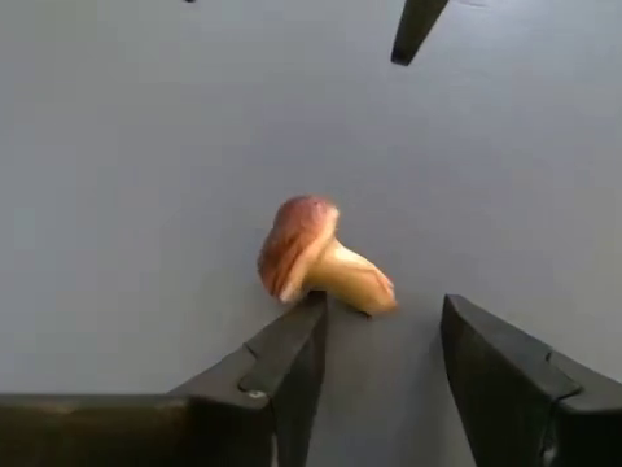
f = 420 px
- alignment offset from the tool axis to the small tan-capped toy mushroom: 21 millimetres to the left / 17 millimetres up
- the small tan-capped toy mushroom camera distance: 97 millimetres
